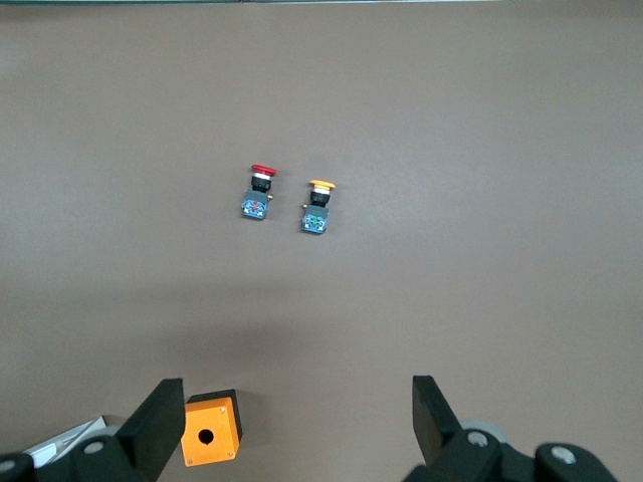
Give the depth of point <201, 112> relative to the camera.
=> Looks like 59 cm.
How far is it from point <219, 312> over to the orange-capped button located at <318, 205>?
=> 23 cm
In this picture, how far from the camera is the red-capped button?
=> That's 58 cm.
